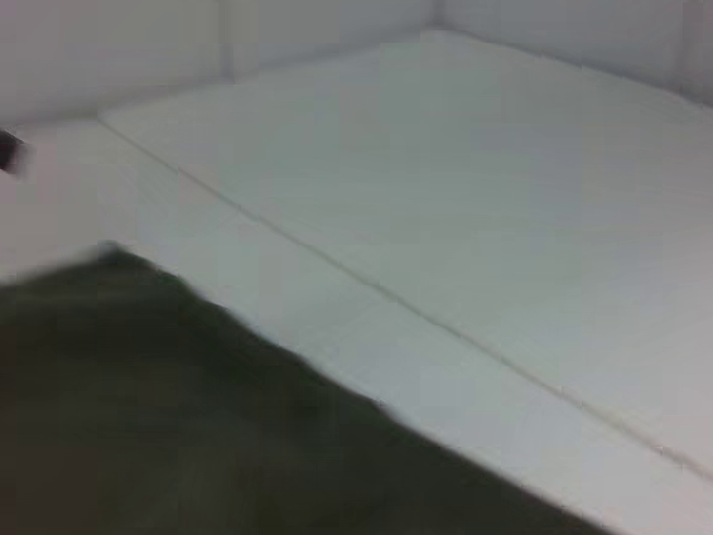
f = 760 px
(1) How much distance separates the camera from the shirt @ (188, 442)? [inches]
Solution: around 16.4 inches
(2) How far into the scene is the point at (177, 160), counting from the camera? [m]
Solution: around 0.740 metres
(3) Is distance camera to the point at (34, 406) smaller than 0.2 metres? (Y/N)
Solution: N
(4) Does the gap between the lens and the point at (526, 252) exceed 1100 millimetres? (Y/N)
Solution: N
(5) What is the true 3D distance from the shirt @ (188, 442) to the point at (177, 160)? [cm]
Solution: around 38.9 centimetres
